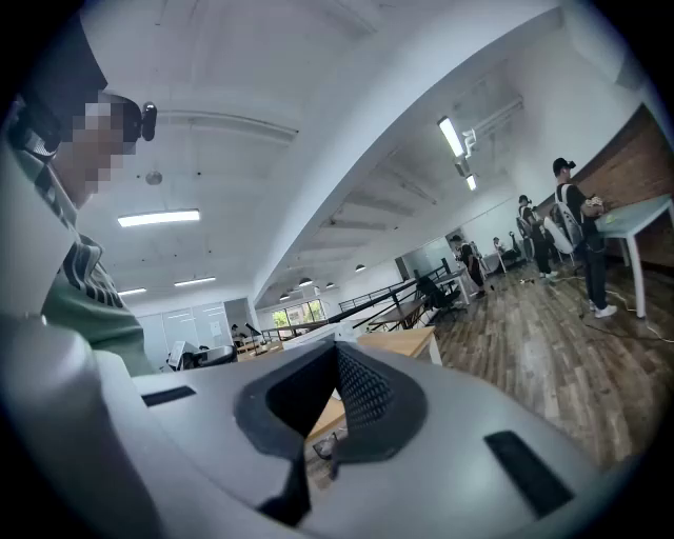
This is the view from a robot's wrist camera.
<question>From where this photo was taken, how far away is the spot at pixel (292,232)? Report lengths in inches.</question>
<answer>That's 86.4 inches.</answer>
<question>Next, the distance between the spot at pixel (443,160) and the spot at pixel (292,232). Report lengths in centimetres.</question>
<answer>About 408.9 centimetres apart.</answer>
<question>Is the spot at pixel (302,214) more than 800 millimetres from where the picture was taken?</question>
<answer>Yes.</answer>
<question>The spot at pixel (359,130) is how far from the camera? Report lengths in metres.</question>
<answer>1.072 metres, roughly.</answer>
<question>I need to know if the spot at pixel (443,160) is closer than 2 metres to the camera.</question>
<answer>No.</answer>
